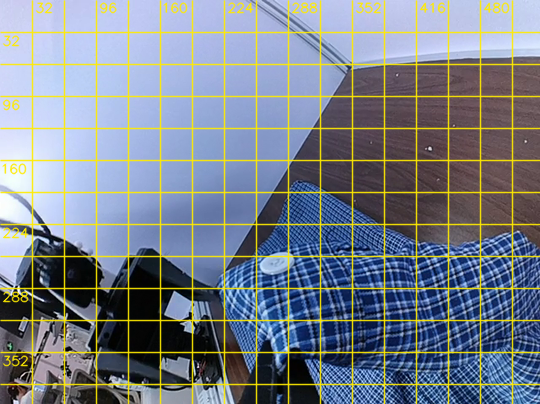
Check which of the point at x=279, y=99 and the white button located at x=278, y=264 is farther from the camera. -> The point at x=279, y=99
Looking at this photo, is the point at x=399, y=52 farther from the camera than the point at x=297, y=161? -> No
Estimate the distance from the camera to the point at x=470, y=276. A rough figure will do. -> 4 inches
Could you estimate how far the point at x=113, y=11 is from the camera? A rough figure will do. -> 19 inches
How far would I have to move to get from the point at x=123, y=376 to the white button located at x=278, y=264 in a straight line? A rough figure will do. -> 7 inches
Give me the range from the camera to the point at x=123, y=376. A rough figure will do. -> 7 inches
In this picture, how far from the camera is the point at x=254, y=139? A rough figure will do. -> 27 inches
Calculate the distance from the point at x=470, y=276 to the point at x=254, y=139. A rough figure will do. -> 24 inches
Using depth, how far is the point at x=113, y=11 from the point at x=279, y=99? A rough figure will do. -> 18 inches
